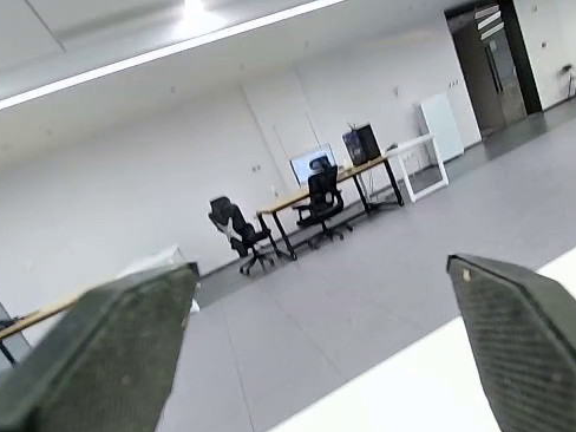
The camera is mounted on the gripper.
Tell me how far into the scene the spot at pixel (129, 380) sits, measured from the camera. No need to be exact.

7 centimetres

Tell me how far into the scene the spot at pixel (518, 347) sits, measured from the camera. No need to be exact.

6 centimetres

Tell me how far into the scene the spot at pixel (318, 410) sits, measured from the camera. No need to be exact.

46 centimetres

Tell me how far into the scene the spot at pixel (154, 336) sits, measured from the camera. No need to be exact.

7 centimetres

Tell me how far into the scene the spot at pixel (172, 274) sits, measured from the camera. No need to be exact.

8 centimetres

